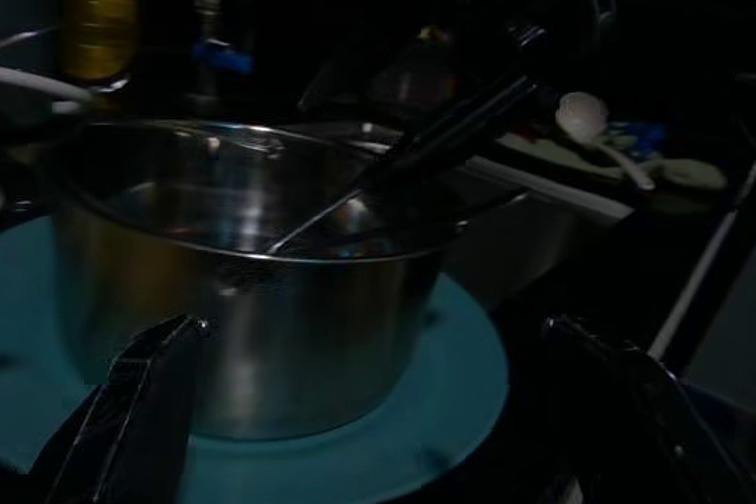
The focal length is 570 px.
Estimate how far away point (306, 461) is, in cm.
17.5
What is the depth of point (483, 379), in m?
0.223
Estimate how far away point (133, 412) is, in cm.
7.5
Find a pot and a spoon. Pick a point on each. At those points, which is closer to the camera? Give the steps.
Pot: at (335, 357), depth ≈ 17.7 cm
Spoon: at (581, 117), depth ≈ 79.7 cm
Compare the depths: 17.7 < 79.7
Closer: pot
